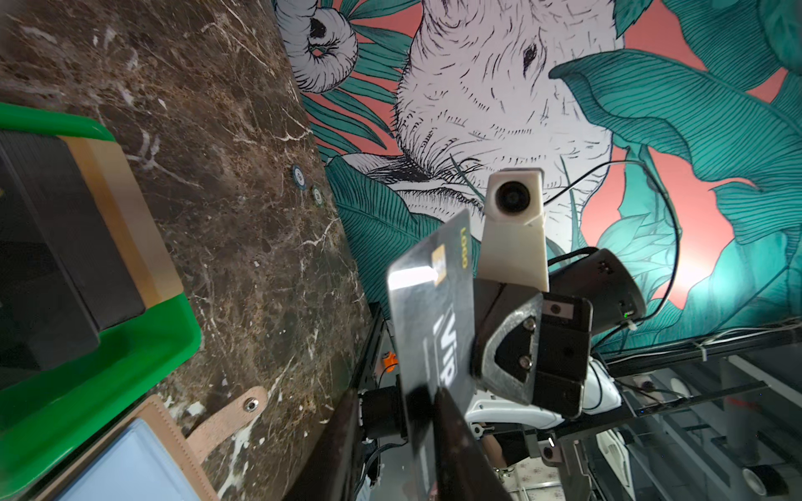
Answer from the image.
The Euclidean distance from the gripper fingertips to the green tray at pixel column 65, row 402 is 6 inches.
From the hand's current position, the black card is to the right.
